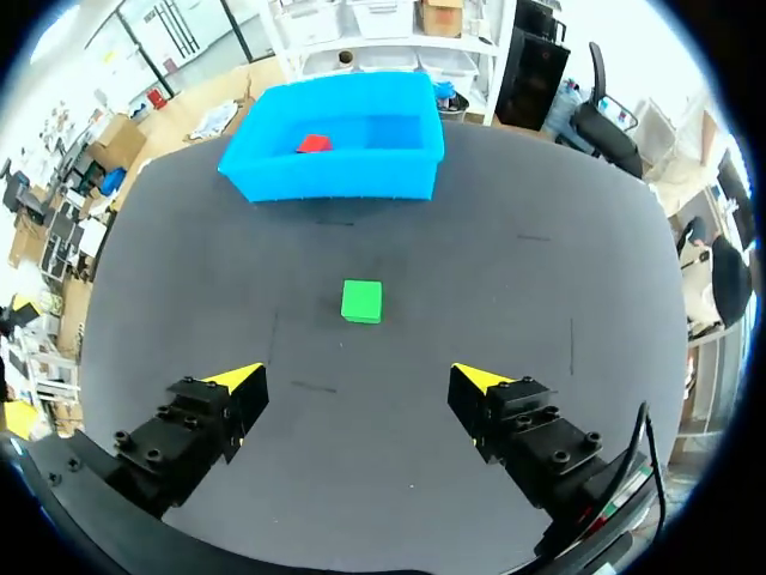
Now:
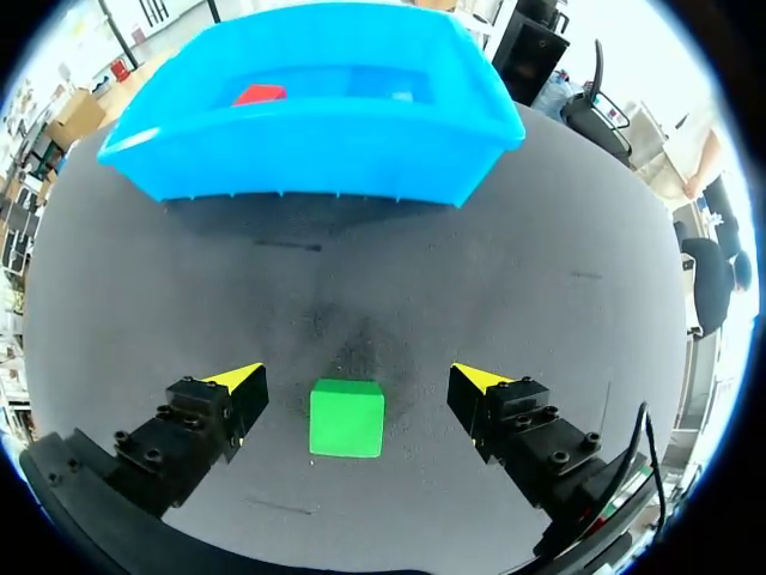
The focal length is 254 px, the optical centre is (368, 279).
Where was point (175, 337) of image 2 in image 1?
[267, 273]
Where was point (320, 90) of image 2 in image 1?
[351, 137]
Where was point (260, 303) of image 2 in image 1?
[322, 251]
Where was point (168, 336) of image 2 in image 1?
[261, 273]
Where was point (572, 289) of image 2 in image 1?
[516, 246]
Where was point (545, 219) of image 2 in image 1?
[493, 204]
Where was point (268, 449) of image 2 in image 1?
[317, 333]
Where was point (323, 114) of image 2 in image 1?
[354, 159]
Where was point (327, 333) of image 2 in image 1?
[358, 264]
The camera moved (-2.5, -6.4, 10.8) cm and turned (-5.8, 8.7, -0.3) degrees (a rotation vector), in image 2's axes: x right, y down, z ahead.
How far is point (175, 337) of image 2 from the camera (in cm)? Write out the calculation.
In image 1: (267, 273)
Lens distortion: too large to triangulate
Estimated depth ≈ 11.2 cm
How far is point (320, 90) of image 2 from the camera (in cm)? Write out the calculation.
In image 1: (351, 137)
Lens distortion: too large to triangulate
Estimated depth ≈ 15.5 cm
